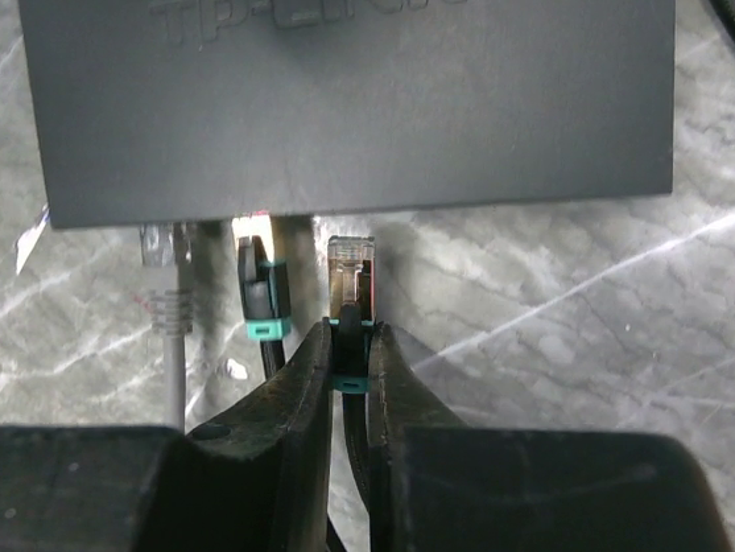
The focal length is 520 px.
<question>From the camera, how far is the plug seen at (351, 268)? Report lengths in millimeters. Reply in plain English.</question>
<answer>140 millimetres, roughly.</answer>
<question>From the camera, how far is the switch seen at (335, 90)? Report lengths in millimeters. Reply in plain English.</question>
<answer>121 millimetres, roughly.</answer>
<question>From the camera, how far is pixel (473, 243)? Report lengths in millimeters. Reply in plain English.</question>
<answer>143 millimetres, roughly.</answer>
<question>From the camera, how far is pixel (9, 277)? Report lengths in millimeters. Reply in plain English.</question>
<answer>186 millimetres, roughly.</answer>
<question>From the camera, how far is pixel (162, 103)? Report lengths in millimeters. Reply in plain English.</question>
<answer>132 millimetres, roughly.</answer>
<question>From the camera, how far is pixel (342, 234)? Report lengths in millimeters. Reply in plain English.</question>
<answer>152 millimetres, roughly.</answer>
<question>Camera-to-pixel (537, 217) range? Report lengths in millimeters. Reply in plain English.</question>
<answer>Around 137 millimetres.</answer>
<question>Give the depth of pixel (213, 307) relative to the camera. Report lengths in millimeters. Reply in plain English.</question>
<answer>It's roughly 167 millimetres from the lens.</answer>
